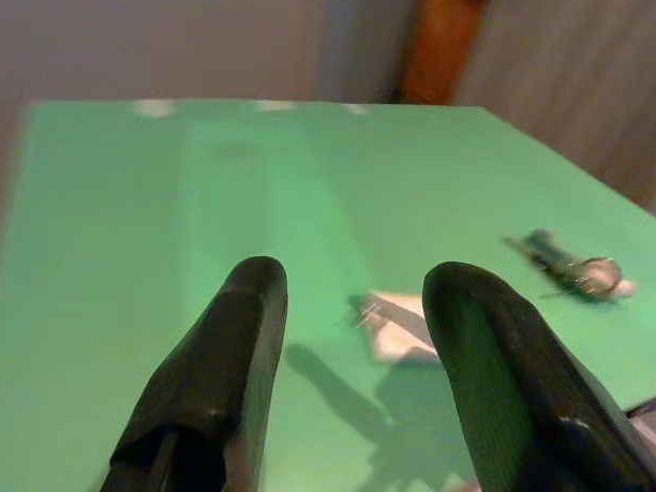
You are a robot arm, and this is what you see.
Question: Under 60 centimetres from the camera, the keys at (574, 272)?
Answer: yes

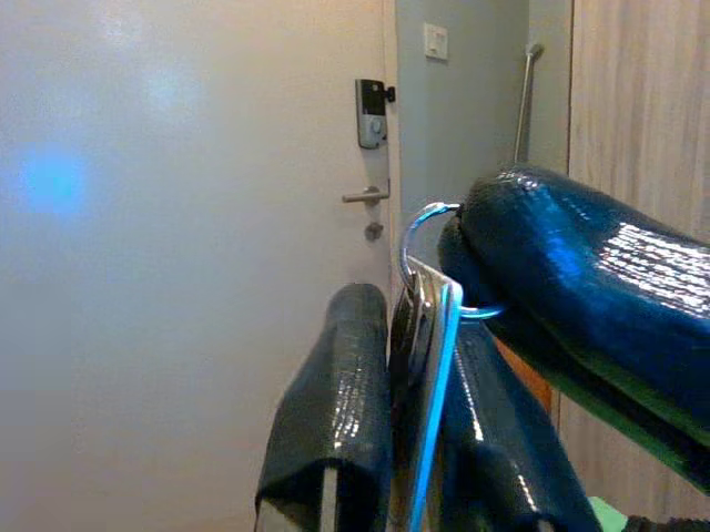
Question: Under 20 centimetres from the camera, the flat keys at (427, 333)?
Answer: yes

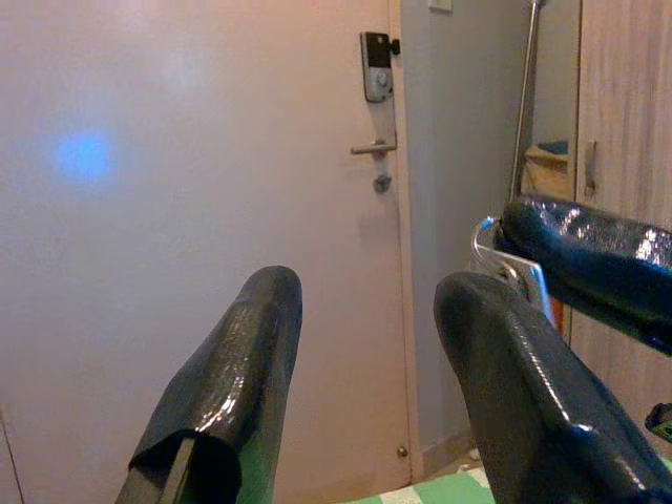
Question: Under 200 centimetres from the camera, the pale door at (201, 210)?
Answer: yes

